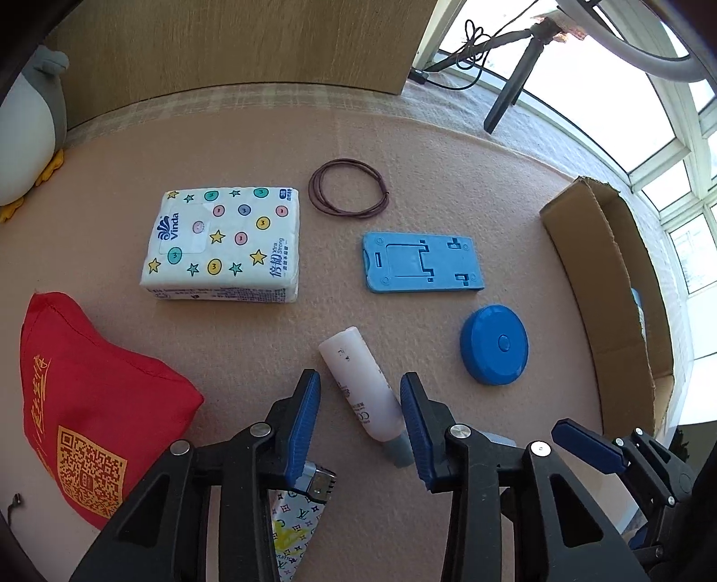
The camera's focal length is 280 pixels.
Question: After trading the spots of the soft tissue pack and the small white bottle at (358, 390), which way would the soft tissue pack have moved in the picture, right or left?
Answer: Right.

Question: Which side of the frame should the arm head for if it wants to avoid the soft tissue pack: right or left?
Answer: Right.

